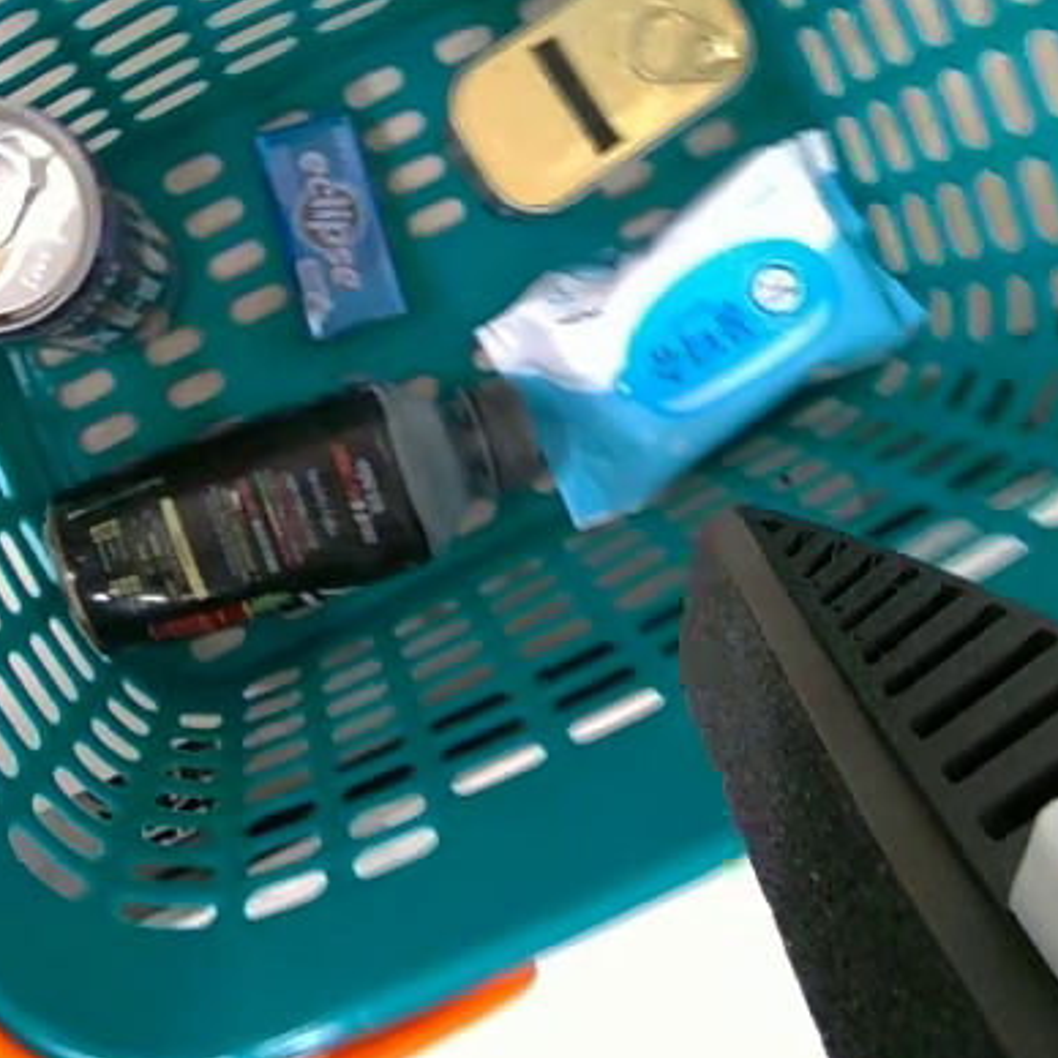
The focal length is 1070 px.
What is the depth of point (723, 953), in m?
0.293
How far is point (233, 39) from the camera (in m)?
0.331
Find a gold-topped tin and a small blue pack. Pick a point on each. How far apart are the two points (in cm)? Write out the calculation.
Gold-topped tin: at (606, 77), depth ≈ 34.8 cm
Small blue pack: at (325, 222), depth ≈ 37.0 cm
Gap in the image plane ≈ 10.2 cm
Depth gap = 37.0 - 34.8 = 2.2 cm
Total distance = √(gap in the image plane² + depth gap²) = √(10.2² + 2.2²) = 10.4 cm
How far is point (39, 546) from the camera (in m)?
0.375
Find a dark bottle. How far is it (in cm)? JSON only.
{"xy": [252, 527], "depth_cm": 33.6}
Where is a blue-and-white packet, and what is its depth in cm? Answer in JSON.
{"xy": [715, 334], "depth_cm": 35.3}
